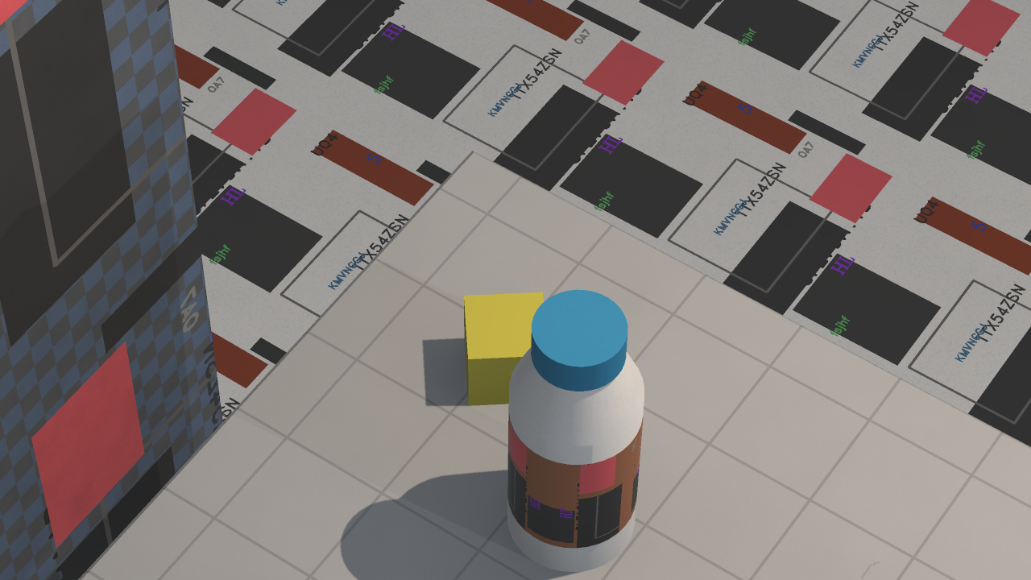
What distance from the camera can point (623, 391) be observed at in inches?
34.57

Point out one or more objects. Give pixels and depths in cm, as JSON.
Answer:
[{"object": "block", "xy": [496, 342], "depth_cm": 96.3}]

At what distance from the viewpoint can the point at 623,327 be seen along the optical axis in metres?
0.87

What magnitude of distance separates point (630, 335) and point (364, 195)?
1250 mm

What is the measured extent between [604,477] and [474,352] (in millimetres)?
86

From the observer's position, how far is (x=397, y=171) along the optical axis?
2251 mm

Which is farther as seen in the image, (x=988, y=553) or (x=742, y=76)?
(x=742, y=76)

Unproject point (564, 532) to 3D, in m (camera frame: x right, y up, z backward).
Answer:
(0.016, -0.080, -0.920)

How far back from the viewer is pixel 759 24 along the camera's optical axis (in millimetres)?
2354

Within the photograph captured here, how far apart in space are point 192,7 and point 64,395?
118.5cm

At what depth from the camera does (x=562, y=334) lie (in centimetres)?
86.5

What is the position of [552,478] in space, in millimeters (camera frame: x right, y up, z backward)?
(12, -61, -896)

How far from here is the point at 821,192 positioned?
224.3 cm

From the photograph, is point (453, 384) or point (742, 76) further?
point (742, 76)

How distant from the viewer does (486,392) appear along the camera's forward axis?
38.37 inches

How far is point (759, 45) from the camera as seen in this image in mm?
2340

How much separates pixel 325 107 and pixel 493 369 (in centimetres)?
134.9

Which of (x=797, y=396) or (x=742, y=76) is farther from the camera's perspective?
(x=742, y=76)
